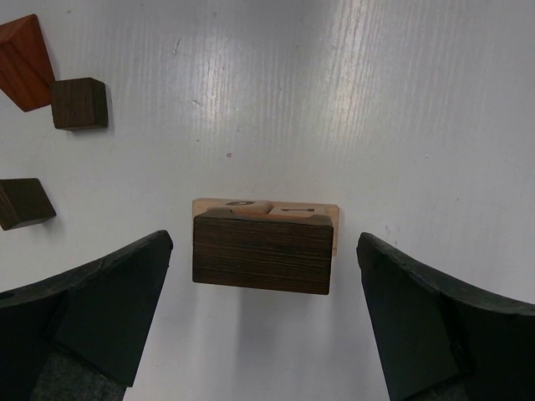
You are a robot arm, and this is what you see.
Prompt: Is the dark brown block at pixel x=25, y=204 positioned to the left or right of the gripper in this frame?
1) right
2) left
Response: 2

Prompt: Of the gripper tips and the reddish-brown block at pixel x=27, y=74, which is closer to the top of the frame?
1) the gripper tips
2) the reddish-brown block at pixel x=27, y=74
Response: 2

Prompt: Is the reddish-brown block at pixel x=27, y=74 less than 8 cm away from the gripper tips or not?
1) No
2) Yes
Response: 1

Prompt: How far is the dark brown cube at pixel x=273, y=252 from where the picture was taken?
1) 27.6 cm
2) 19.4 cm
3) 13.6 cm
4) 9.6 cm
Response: 3

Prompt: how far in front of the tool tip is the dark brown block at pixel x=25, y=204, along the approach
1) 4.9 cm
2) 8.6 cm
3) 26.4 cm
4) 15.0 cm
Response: 1

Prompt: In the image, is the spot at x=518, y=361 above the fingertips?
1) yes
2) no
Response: 2

